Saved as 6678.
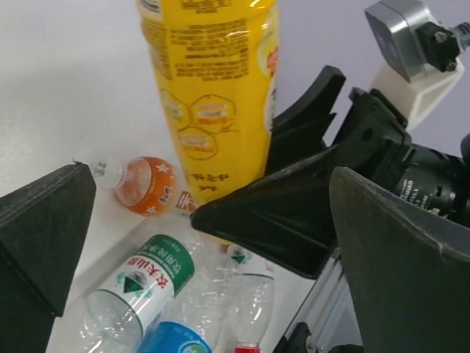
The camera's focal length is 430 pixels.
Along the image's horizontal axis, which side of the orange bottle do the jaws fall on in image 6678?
Right.
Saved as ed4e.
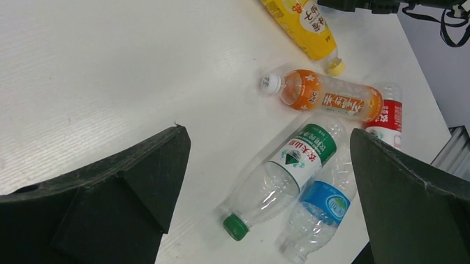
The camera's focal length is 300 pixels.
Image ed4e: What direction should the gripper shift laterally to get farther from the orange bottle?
Left.
